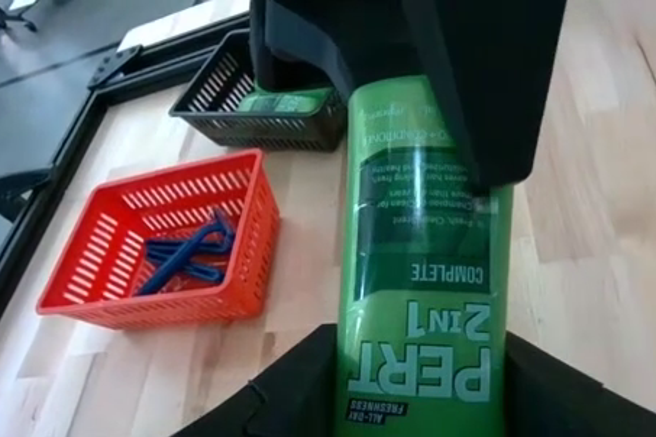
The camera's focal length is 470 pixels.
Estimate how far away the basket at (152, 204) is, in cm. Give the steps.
True size ≈ 15.1 cm
Edges: (64, 251), (275, 232)
Size in the image = √((275 - 64)² + (251 - 232)²) = 212 px
Distance = focal length × true size / size in the image = 470 × 15.1 / 212 = 33.5 cm
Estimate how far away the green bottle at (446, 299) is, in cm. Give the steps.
True size ≈ 3.1 cm
Edges: (342, 297), (506, 301)
Size in the image = √((506 - 342)² + (301 - 297)²) = 164 px
Distance = focal length × true size / size in the image = 470 × 3.1 / 164 = 8.9 cm
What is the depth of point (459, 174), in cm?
8.8
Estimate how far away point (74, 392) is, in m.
0.33
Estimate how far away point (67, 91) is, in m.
2.60
